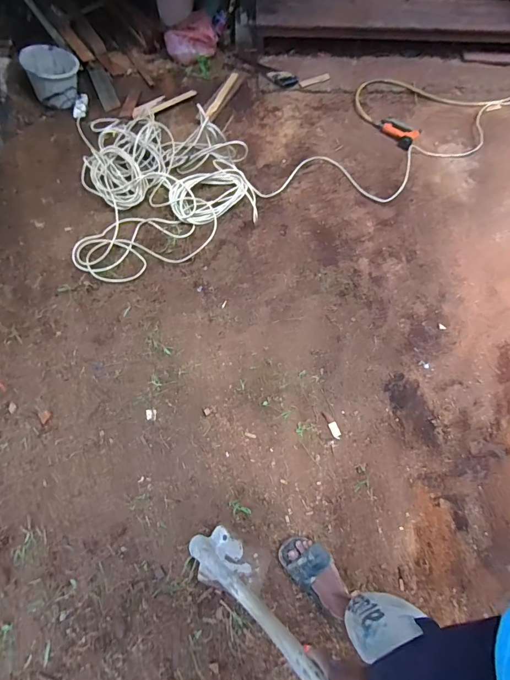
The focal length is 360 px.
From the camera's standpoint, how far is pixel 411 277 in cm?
144.3

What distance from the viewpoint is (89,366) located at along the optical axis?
132.6 centimetres

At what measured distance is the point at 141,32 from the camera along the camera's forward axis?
1.810 meters

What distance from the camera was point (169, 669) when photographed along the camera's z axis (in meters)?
0.949

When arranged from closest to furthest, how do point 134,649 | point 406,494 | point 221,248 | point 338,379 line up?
point 134,649, point 406,494, point 338,379, point 221,248

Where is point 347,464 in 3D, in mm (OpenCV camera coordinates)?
(302, 406, 1181)

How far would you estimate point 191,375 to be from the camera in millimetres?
1331

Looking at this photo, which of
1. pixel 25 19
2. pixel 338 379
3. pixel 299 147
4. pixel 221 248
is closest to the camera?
pixel 338 379

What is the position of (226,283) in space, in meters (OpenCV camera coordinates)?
(-0.113, -0.225, 1.451)

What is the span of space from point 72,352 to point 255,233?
85.5cm

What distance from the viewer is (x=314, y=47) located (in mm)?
1803

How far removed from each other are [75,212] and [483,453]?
1805 millimetres

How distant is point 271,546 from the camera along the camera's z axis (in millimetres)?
1087

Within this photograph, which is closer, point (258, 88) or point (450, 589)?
point (450, 589)

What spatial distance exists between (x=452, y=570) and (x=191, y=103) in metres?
2.128

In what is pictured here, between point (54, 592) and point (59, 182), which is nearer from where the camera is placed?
point (54, 592)

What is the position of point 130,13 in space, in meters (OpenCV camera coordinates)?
(-0.659, -1.732, 1.929)

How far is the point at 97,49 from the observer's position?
1.758 metres

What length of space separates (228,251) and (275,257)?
0.198m

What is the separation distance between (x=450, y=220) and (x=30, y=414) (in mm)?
1795

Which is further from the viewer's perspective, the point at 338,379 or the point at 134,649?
the point at 338,379

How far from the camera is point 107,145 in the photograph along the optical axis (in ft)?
5.193

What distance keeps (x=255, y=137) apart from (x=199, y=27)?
0.658 meters
